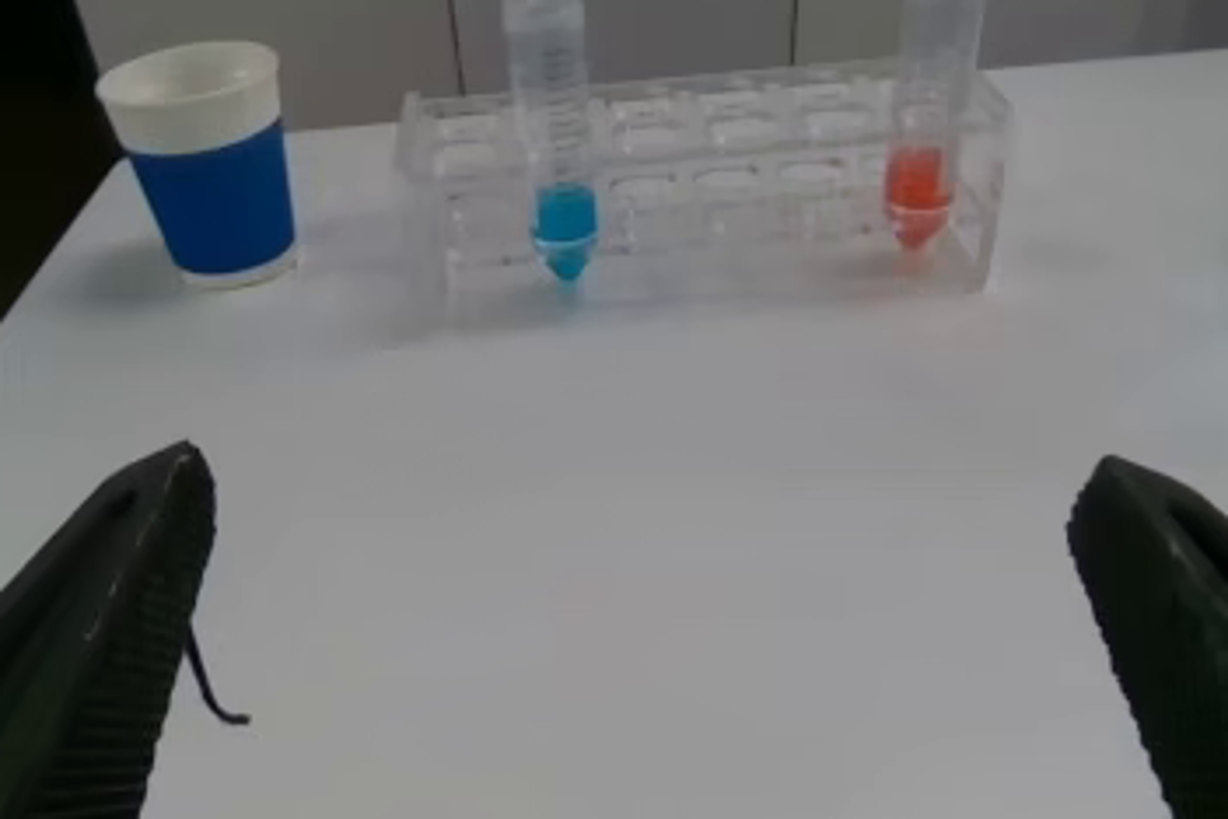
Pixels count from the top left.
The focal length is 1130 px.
1. How wide must the gripper open to fit around the blue-and-white paper cup? Use meters.
0.063 m
2. What's the overall length of the blue-and-white paper cup? Use meters.
0.106 m
